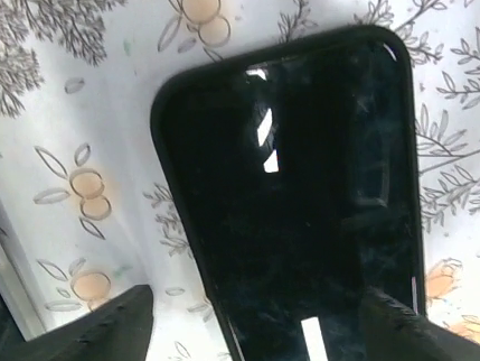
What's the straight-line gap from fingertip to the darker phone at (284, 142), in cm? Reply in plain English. Looks like 5.3 cm.
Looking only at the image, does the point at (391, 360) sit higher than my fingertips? No.
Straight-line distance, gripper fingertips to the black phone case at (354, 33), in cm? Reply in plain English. I estimate 8.7 cm.
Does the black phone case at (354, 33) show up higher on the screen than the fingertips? Yes.
